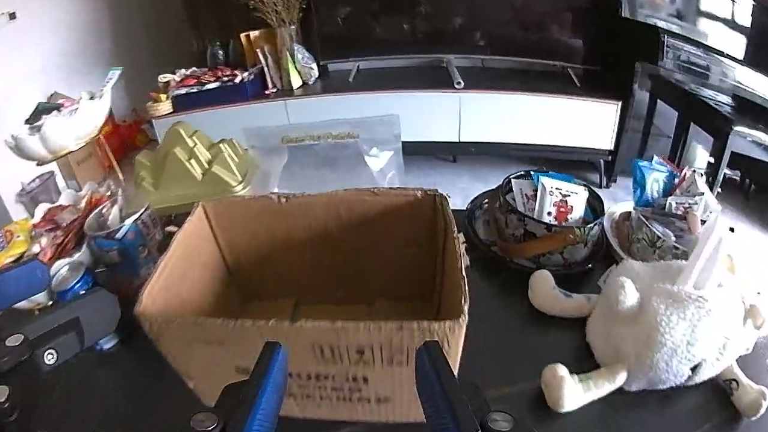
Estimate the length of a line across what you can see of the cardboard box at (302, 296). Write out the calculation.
True size ≈ 20.0 cm
Endpoints: (300, 416), (304, 195)
Size in the image = sqrt((304 - 300)^2 + (416 - 195)^2) = 221 px
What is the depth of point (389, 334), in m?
0.21
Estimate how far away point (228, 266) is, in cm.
39.6
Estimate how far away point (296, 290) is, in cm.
40.9
